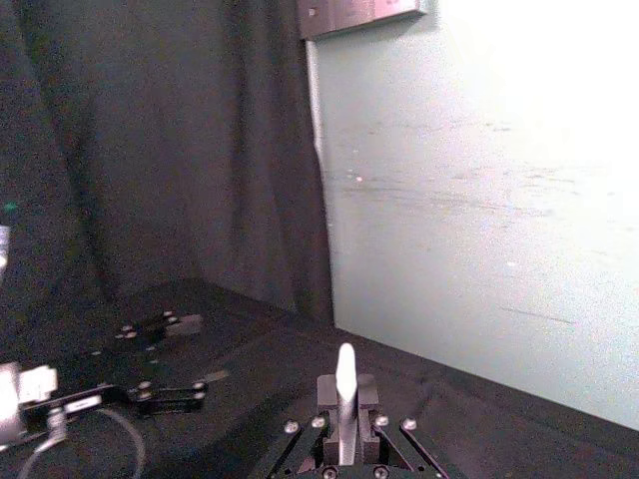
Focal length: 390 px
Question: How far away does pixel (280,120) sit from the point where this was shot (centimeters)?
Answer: 84.4 centimeters

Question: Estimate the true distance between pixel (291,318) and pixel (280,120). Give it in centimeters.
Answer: 43.8 centimeters

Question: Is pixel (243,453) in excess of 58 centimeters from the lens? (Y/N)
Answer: N

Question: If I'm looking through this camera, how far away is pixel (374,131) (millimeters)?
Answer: 805 millimeters

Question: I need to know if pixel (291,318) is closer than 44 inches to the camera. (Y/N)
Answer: Y

